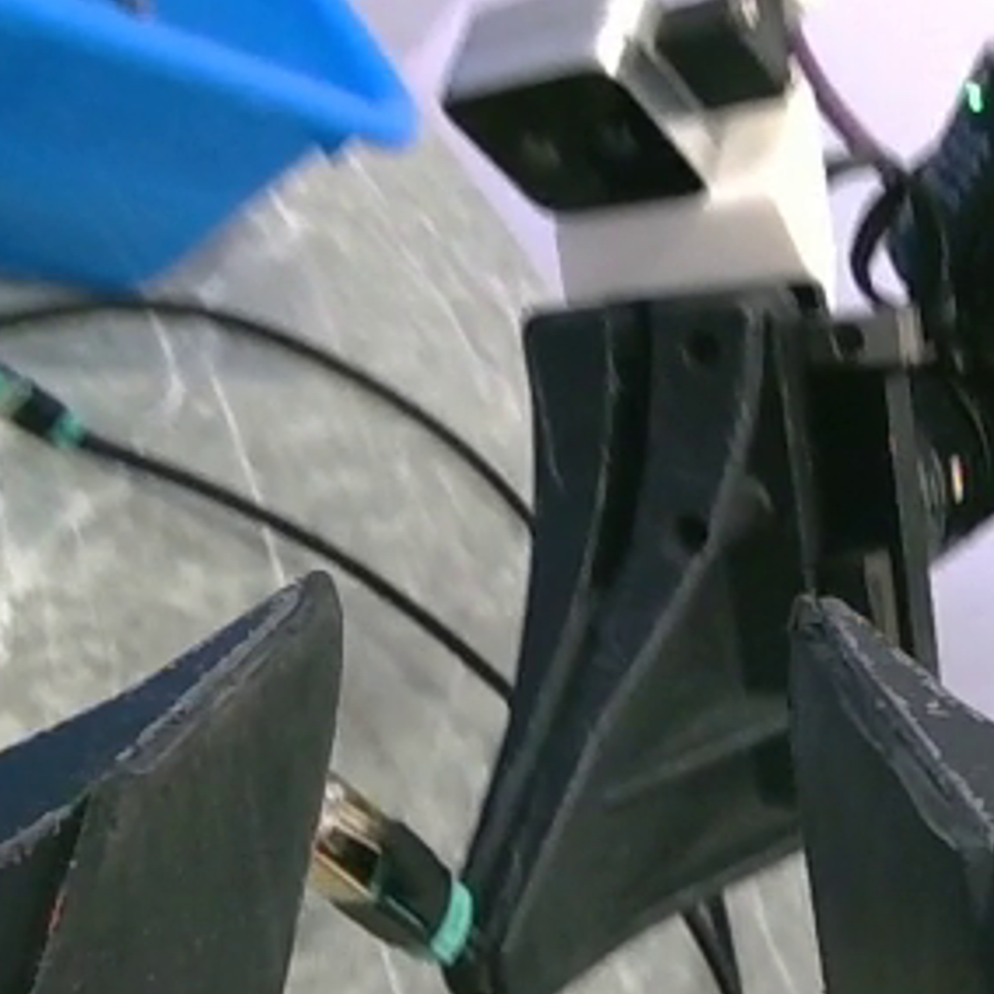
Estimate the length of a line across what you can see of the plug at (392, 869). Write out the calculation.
Physical size ≈ 1.4 cm
Edge pixels: (354, 923), (416, 838)
Size in pixels = √((416 − 354)² + (923 − 838)²) = 105 px
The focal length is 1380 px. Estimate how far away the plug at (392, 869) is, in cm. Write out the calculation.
Depth = focal length × physical size / size in pixels = 1380 × 1.4 / 105 = 18.4 cm
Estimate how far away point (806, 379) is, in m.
0.248
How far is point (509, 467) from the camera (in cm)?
67.6
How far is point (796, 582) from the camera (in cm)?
24.5
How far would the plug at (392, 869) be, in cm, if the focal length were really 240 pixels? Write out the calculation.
Depth = focal length × physical size / size in pixels = 240 × 1.4 / 105 = 3.2 cm
